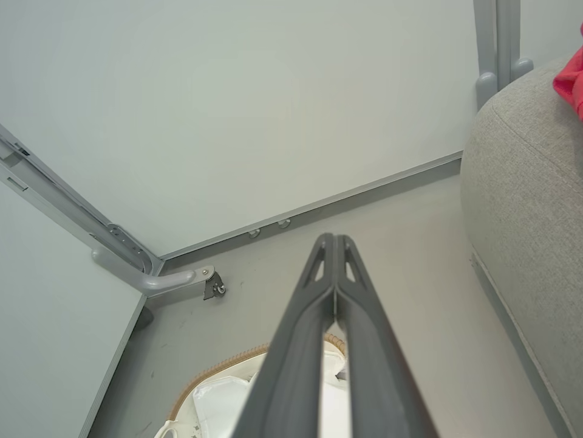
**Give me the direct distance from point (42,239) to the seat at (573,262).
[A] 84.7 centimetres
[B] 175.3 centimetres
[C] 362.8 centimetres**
[A] 84.7 centimetres

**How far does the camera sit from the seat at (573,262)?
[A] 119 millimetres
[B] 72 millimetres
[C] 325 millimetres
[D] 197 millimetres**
[D] 197 millimetres

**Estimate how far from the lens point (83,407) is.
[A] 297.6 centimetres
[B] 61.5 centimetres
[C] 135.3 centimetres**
[B] 61.5 centimetres

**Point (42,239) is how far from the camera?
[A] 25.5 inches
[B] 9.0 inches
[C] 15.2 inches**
[A] 25.5 inches

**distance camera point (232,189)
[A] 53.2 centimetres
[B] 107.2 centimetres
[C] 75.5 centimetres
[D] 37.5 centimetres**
[C] 75.5 centimetres

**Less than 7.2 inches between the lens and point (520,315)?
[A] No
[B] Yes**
[A] No

